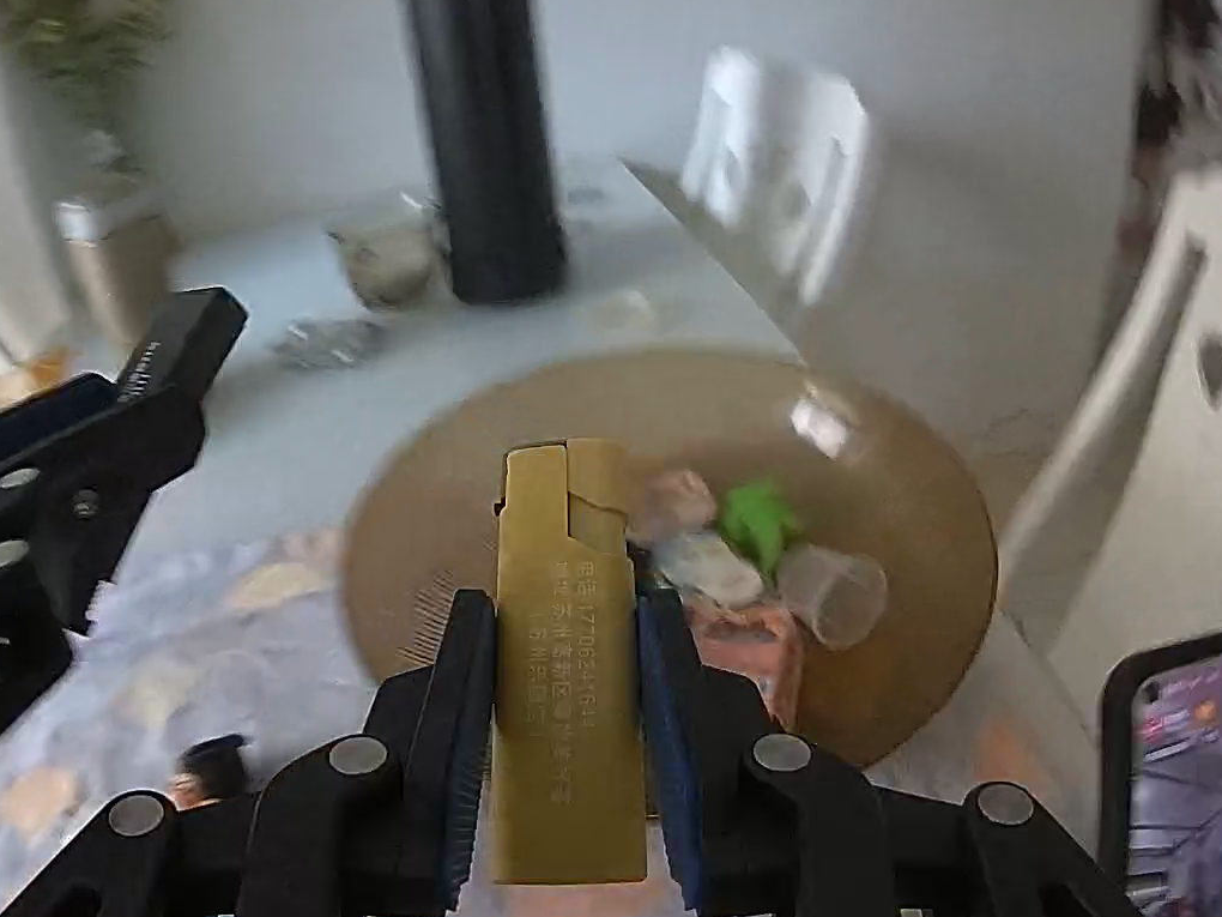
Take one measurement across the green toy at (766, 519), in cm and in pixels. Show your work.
Real size ≈ 3.5 cm
Edge pixels: (734, 551), (786, 501)
Size in pixels = √((786 − 734)² + (551 − 501)²) = 72 px
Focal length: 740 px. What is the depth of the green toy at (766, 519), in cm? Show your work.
Distance from the camera = focal length × real size / size in pixels = 740 × 3.5 / 72 = 36.0 cm
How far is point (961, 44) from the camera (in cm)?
98.0
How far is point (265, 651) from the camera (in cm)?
33.7
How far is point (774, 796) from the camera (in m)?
0.070
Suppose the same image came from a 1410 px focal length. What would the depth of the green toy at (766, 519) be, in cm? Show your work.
Distance from the camera = focal length × real size / size in pixels = 1410 × 3.5 / 72 = 68.5 cm
